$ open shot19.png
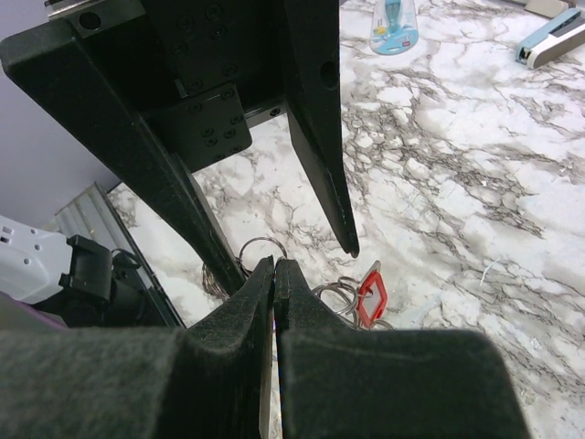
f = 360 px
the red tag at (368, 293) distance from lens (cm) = 41
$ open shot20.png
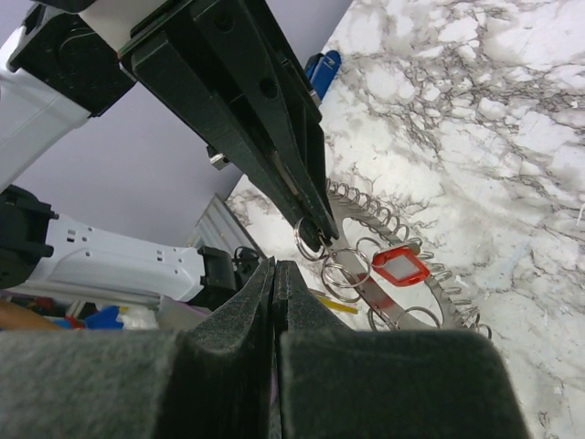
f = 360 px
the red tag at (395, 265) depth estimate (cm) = 19
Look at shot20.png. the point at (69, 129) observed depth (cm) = 26
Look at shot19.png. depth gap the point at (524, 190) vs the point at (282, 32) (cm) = 30
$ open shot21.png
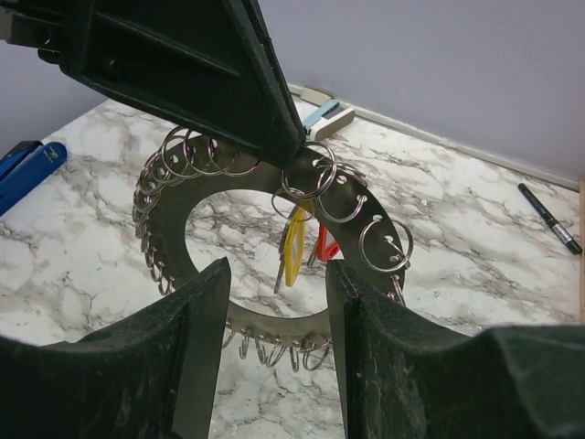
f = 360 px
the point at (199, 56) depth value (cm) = 12
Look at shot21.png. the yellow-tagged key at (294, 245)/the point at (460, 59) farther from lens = point at (460, 59)
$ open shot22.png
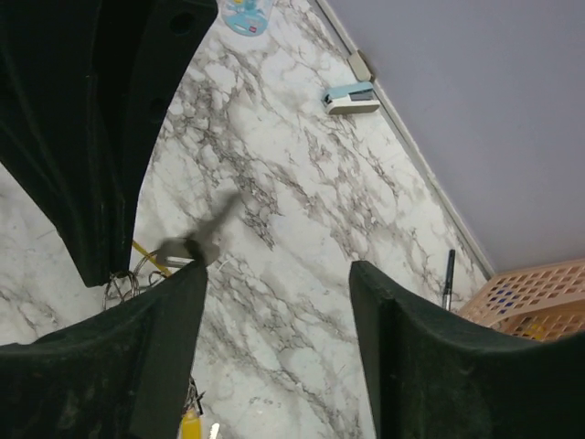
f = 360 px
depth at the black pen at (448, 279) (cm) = 62
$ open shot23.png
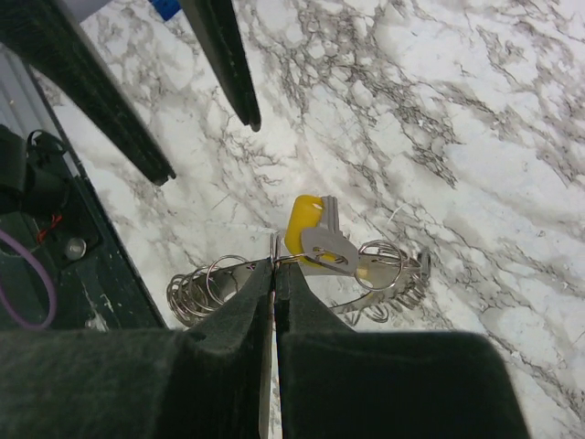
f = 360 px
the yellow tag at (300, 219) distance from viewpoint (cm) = 15
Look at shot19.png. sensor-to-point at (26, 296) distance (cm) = 35
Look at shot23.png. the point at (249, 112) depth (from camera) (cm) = 11
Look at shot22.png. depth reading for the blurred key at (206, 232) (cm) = 50
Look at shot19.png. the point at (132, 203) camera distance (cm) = 62
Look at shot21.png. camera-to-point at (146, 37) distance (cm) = 12
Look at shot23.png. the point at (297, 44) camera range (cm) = 49
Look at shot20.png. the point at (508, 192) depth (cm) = 40
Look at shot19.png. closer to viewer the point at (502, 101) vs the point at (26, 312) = point at (26, 312)
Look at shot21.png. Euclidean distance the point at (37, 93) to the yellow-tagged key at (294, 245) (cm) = 64
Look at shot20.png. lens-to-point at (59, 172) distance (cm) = 63
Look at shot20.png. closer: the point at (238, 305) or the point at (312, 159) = point at (238, 305)
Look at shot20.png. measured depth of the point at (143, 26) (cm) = 16
